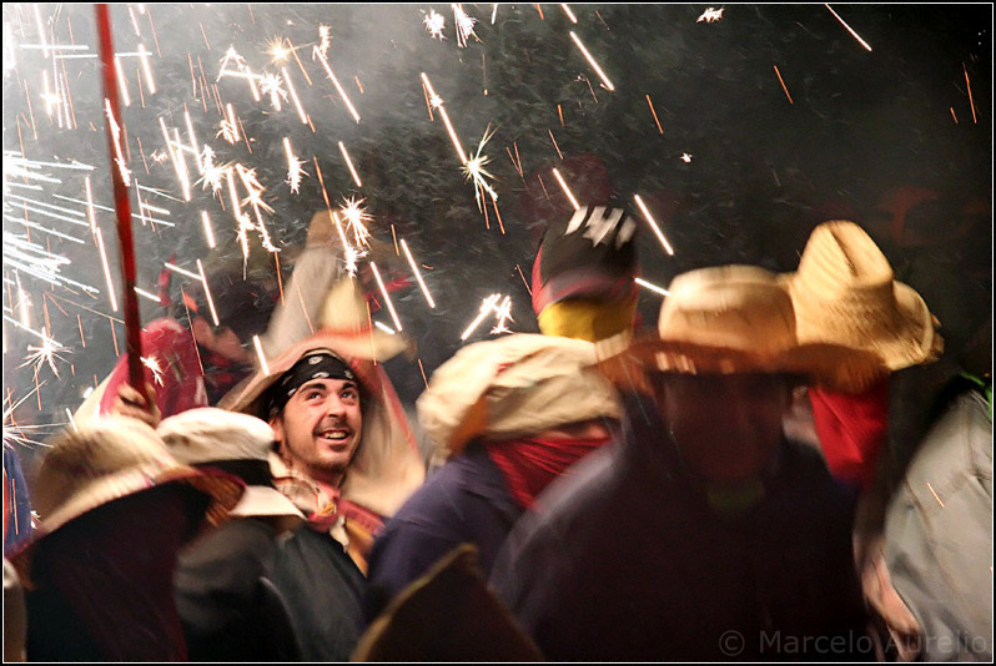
1. Camera distance of the red scarf @ <537, 462> (m)? Leave out the unit.
1.5
2. Let me know the depth of the blue jacket @ <442, 524>. [m] Leave out the unit.
1.5
3. How far is the spot at pixel <91, 228> located from the red scarf @ <537, 462> (m)? Leave out the unit.
0.7
4. Estimate the distance between the camera and the hat brim @ <738, 361>. [m] Leave out the unit.
1.5
